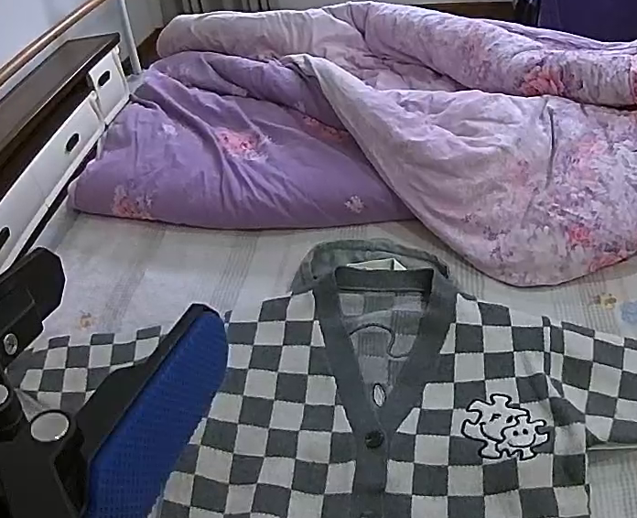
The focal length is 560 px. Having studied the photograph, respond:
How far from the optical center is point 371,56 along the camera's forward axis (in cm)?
144.6

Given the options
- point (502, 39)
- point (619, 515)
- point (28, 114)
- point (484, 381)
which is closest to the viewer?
point (619, 515)

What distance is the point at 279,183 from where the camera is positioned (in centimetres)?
111.4

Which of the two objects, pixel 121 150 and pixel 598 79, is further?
pixel 121 150

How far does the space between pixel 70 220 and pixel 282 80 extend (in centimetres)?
60.8

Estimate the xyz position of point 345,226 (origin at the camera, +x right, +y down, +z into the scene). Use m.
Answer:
(0.052, -0.062, 1.088)

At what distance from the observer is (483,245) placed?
0.96m

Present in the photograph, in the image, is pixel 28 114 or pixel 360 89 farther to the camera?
pixel 28 114

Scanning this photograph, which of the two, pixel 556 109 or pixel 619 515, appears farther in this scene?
pixel 556 109

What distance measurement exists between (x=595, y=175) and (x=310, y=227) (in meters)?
0.54

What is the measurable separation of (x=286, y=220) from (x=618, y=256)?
619mm

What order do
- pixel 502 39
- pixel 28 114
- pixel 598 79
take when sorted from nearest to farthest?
pixel 598 79
pixel 502 39
pixel 28 114

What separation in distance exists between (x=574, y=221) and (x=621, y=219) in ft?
0.28

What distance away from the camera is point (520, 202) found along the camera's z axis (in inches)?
37.55

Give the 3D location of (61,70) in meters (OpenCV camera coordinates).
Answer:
(-1.191, -0.760, 2.257)

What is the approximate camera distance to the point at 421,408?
0.77 m

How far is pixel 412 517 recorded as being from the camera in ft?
2.17

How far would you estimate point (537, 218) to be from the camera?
3.037 feet

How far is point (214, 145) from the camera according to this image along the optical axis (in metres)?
1.22

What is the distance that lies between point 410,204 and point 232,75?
0.64 metres

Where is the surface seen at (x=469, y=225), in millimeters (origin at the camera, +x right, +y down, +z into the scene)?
(268, -58, 980)

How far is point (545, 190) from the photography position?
943 millimetres

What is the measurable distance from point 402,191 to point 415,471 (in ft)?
1.74
